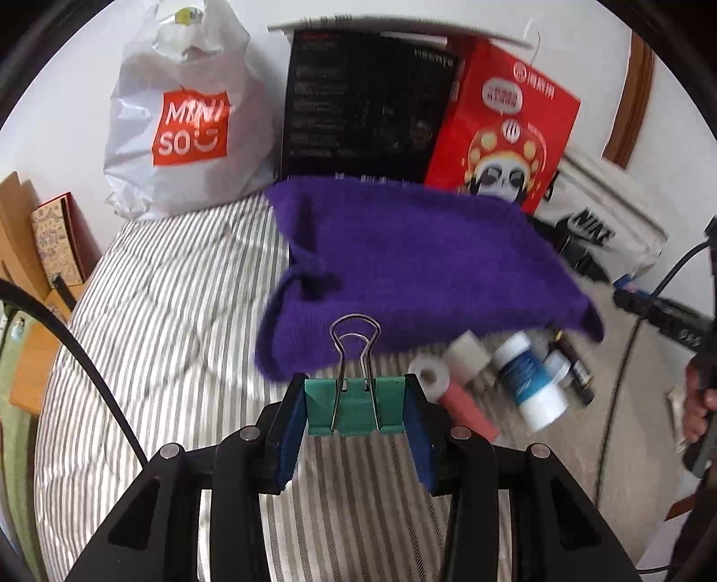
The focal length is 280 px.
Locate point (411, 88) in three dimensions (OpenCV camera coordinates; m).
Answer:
(0.072, -0.279, 0.256)

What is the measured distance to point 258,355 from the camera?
162 millimetres

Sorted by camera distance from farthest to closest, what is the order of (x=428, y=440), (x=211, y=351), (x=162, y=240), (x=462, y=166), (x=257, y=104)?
1. (x=462, y=166)
2. (x=162, y=240)
3. (x=257, y=104)
4. (x=211, y=351)
5. (x=428, y=440)

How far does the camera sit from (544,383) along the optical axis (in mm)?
165

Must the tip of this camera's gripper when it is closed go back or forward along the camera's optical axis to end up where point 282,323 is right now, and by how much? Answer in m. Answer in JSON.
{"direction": "forward", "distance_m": 0.042}

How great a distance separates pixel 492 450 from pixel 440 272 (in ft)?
0.743

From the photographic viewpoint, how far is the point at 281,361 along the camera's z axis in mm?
175

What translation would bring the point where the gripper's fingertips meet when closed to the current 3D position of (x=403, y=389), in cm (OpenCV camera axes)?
(2.0, -0.2, -2.2)

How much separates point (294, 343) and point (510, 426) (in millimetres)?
174

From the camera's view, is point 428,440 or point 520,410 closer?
point 428,440

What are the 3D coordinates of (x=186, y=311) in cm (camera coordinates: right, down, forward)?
(-14.1, 0.1, 20.1)

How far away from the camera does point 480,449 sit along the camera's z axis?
0.063 meters

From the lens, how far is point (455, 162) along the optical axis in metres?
0.329

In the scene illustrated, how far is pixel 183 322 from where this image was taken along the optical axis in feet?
0.636

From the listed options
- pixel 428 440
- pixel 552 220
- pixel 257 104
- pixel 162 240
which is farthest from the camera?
pixel 552 220

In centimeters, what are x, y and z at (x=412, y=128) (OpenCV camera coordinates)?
(7.7, -24.3, 30.1)

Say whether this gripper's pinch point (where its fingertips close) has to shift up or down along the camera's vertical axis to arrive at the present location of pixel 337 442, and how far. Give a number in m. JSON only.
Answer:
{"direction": "down", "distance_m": 0.047}

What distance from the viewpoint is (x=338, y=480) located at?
0.141 m

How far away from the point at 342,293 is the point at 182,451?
183mm

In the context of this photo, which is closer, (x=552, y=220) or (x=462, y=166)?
(x=462, y=166)

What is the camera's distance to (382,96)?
0.264 meters

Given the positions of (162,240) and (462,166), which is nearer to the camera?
(162,240)

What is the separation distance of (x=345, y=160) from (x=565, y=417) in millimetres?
392

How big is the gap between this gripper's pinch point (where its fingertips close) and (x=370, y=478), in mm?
69

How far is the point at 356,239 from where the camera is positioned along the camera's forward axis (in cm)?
28.3

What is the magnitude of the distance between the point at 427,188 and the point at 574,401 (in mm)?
309

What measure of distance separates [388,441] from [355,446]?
0.071 feet
